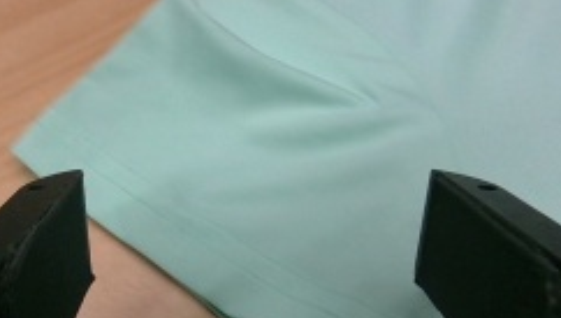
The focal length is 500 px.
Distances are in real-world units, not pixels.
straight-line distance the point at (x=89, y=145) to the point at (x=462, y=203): 10.7 cm
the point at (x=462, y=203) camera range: 9.1 cm
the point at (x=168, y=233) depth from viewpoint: 13.3 cm
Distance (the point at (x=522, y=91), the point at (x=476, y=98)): 1.5 cm
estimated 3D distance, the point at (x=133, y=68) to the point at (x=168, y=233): 6.3 cm
